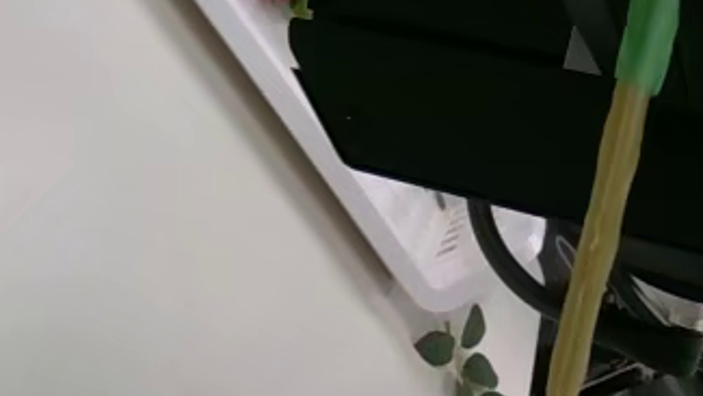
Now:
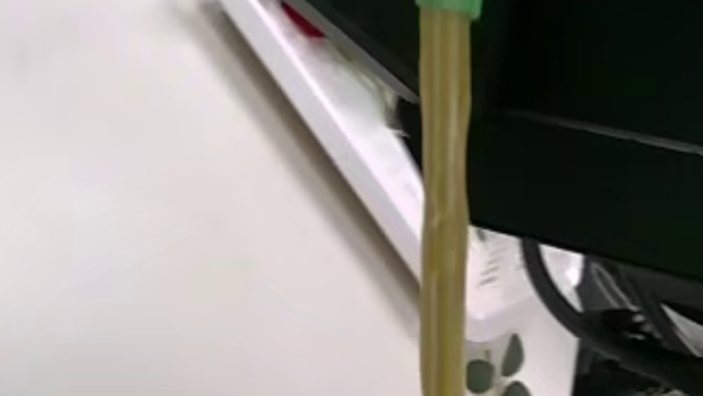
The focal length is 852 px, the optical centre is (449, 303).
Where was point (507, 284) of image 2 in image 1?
[466, 253]
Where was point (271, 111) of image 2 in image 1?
[217, 70]
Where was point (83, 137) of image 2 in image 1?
[6, 92]
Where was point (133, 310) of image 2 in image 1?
[61, 278]
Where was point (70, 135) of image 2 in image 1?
out of view
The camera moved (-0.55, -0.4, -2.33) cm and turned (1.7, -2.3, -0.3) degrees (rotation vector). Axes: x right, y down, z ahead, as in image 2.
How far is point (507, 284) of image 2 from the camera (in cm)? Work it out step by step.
Same point in image 1: (466, 253)
Lens distortion: small
Without the rotation = (466, 253) rotated by (-1.7, 2.3, 0.3) degrees = (500, 278)
Disparity in x = 500 - 507 = -7 px, too small to triangulate
Depth by eye ≈ 75.3 cm
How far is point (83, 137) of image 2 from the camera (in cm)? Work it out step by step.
Same point in image 1: (6, 92)
Lens distortion: small
Without the rotation = (6, 92) rotated by (-1.7, 2.3, 0.3) degrees = (52, 120)
Disparity in x = 52 - 83 = -31 px
Pixels from centre = 52 - 449 = -397 px
Depth = (focal length × move right - pixels from centre × move ahead) / disparity = (852 × (-0.55) - (-397) × (-2.33)) / (-31) = (-468.6 - 925.01) / (-31) = -1393.61 / (-31) = 45.0 cm
